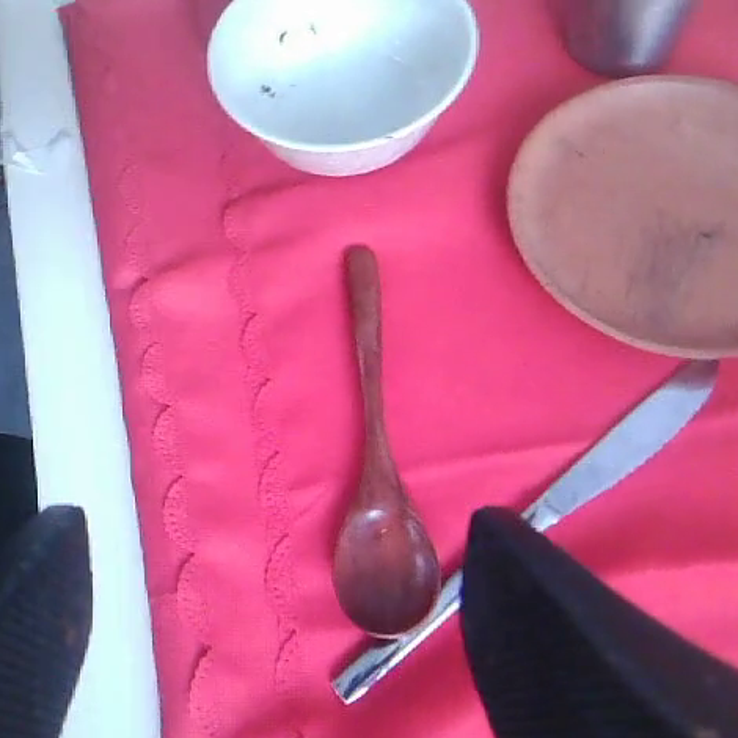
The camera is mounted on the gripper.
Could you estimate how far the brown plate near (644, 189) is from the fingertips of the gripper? 319 mm
